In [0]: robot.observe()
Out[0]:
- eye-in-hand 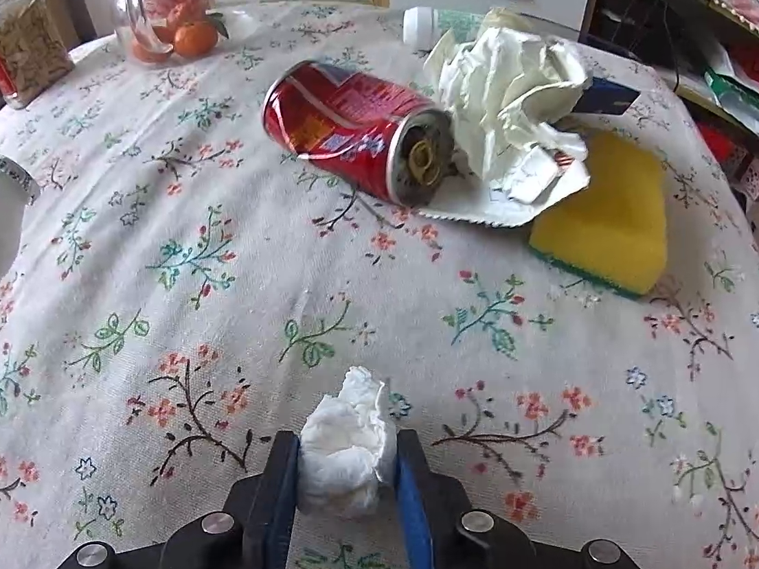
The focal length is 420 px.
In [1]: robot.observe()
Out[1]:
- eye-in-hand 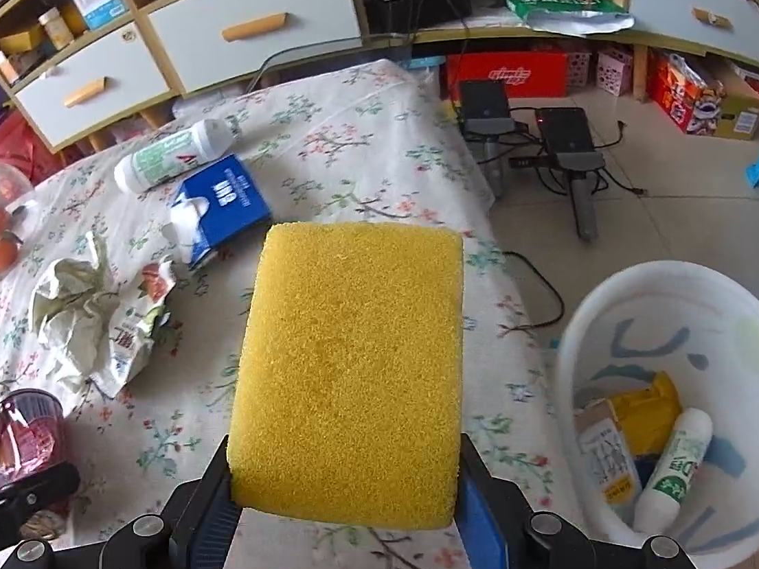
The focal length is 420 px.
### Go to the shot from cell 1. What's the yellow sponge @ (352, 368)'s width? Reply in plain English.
For the yellow sponge @ (352, 368), the width is 5.7 cm.

